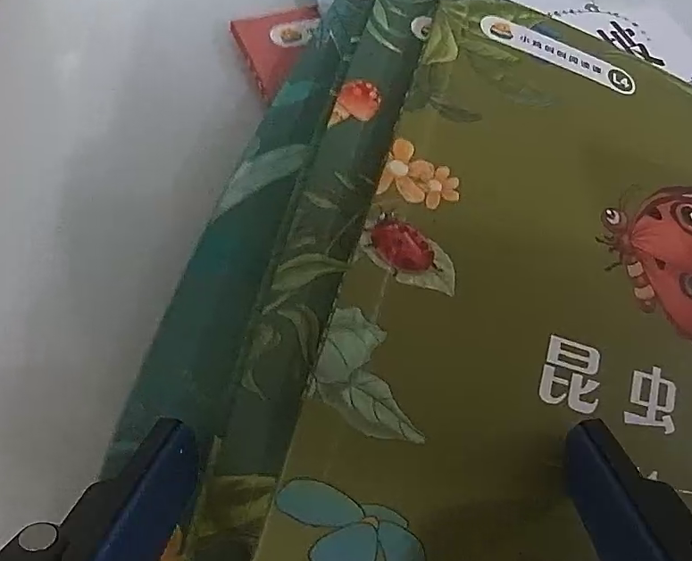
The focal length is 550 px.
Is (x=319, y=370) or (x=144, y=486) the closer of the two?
(x=144, y=486)

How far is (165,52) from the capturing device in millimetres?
177

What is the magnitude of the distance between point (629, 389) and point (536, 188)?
0.057 m

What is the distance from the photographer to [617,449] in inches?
3.66

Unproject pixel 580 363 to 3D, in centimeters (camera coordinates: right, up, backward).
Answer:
(5.5, -2.0, -12.1)

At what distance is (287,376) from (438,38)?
0.107 metres

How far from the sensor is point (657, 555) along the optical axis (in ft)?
0.213

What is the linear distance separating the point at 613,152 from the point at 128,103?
155 millimetres

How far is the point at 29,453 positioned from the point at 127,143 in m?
0.098

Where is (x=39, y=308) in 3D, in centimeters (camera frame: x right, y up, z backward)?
(-8.7, -0.8, -13.8)

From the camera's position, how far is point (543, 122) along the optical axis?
145 mm

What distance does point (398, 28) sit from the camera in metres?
0.156

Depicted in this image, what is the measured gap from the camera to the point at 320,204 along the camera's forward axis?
0.133 metres

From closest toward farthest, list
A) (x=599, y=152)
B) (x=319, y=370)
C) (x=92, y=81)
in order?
1. (x=319, y=370)
2. (x=599, y=152)
3. (x=92, y=81)

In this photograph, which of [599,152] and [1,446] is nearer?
[1,446]

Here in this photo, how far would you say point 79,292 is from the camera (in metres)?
0.142

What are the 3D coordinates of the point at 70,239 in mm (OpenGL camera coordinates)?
(-81, 12, -147)

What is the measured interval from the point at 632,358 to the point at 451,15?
115 mm

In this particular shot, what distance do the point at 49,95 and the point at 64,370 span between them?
0.318ft

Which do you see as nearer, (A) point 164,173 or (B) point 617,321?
(B) point 617,321

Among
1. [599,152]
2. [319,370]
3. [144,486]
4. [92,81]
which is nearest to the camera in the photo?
[144,486]

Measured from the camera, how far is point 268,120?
0.155m

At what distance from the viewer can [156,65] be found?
0.175 metres
